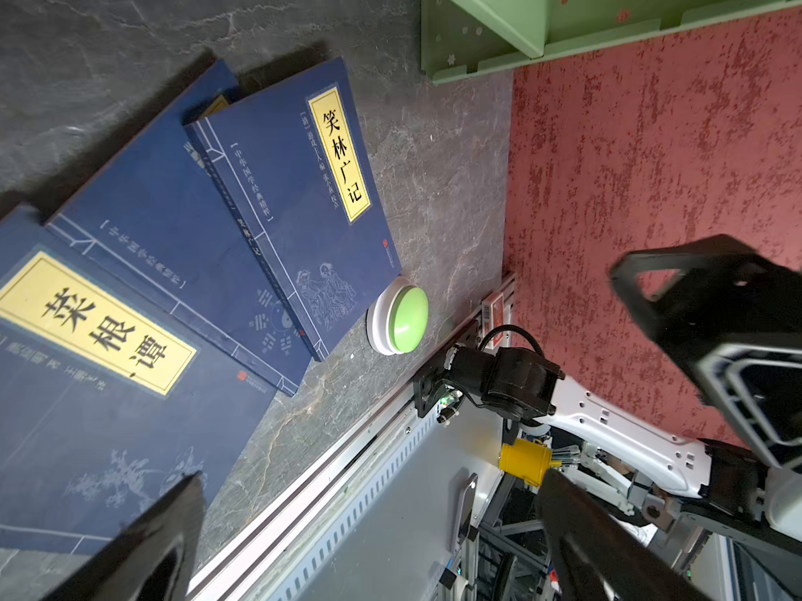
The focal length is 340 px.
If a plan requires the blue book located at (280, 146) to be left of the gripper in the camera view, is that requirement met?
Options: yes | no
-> yes
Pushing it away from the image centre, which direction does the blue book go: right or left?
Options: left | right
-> left
